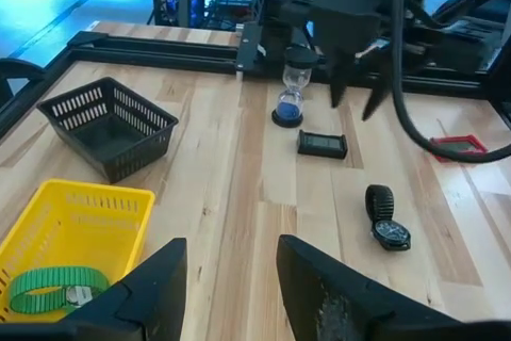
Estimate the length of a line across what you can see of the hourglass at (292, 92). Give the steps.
Actual span ≈ 10.7 cm
Opposite edges: (284, 126), (303, 47)
Span in pixels = √((303 - 284)² + (126 - 47)²) = 81 px
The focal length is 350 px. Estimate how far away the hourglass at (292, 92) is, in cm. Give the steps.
Distance from the camera = focal length × actual span / span in pixels = 350 × 10.7 / 81 = 46.2 cm
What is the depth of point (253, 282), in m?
0.328
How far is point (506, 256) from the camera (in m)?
0.351
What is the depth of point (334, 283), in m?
0.072
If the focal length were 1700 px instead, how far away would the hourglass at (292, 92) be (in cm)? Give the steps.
Distance from the camera = focal length × actual span / span in pixels = 1700 × 10.7 / 81 = 224.6 cm
